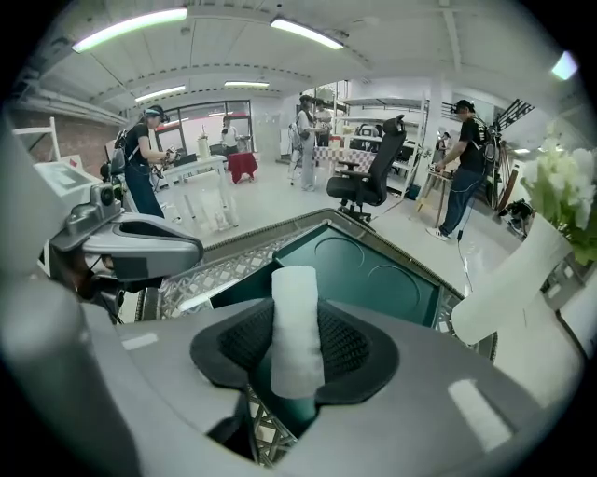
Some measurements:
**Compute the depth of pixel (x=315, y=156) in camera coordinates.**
approx. 209.9 cm

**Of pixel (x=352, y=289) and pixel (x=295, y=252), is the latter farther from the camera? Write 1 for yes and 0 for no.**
1

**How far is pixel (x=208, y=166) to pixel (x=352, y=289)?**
approx. 146.9 cm

